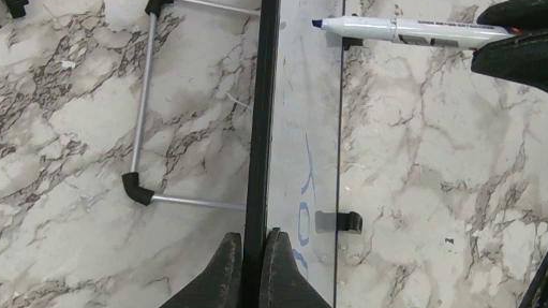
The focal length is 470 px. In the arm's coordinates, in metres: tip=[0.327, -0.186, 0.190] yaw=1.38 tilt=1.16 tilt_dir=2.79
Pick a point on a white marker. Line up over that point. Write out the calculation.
White marker: pixel (456, 34)
Where the gripper would land: (177, 276)
Gap right in the image ≈ 0.078 m
Gap up in the image ≈ 0.083 m
Image right, in the arm's axes = (cos(yaw), sin(yaw)) = (cos(1.38), sin(1.38)) = (0.190, 0.982)
Image up, in the arm's axes = (-sin(yaw), cos(yaw)) = (-0.982, 0.190)
Move = gap right * image right + gap up * image up = 0.078 * (0.190, 0.982) + 0.083 * (-0.982, 0.190) = (-0.067, 0.092) m
Goal = tip + move = (0.327, -0.186) + (-0.067, 0.092) = (0.260, -0.094) m
Distance to move = sqrt((-0.067)^2 + 0.092^2) = 0.114 m
Lined up to begin with (within 0.02 m)? 0.114 >= 0.02, so no
